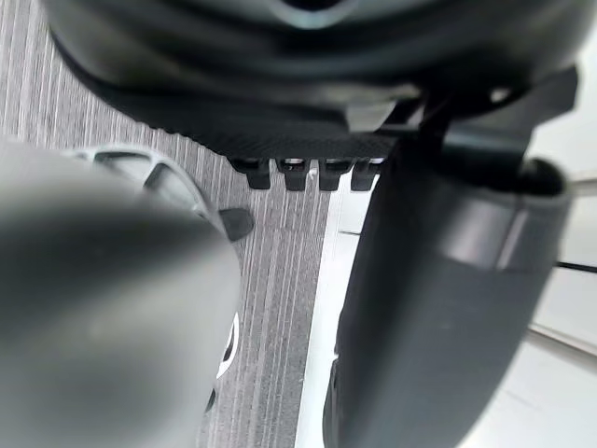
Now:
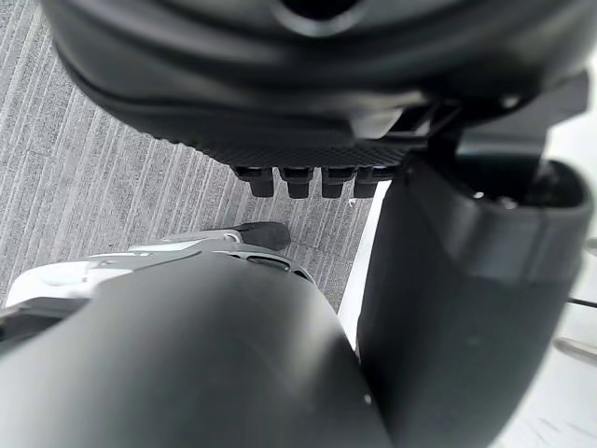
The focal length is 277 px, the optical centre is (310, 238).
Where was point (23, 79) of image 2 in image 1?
out of view
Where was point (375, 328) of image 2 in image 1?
on the gripper
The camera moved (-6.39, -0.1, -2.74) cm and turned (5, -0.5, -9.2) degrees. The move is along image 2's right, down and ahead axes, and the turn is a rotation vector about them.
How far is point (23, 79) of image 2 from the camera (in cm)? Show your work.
Same point in image 1: out of view, so can't triangulate
Depth ~ 54.1 cm
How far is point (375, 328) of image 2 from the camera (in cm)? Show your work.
Same point in image 1: it moves with the camera, so can't triangulate
Depth ~ 7.4 cm
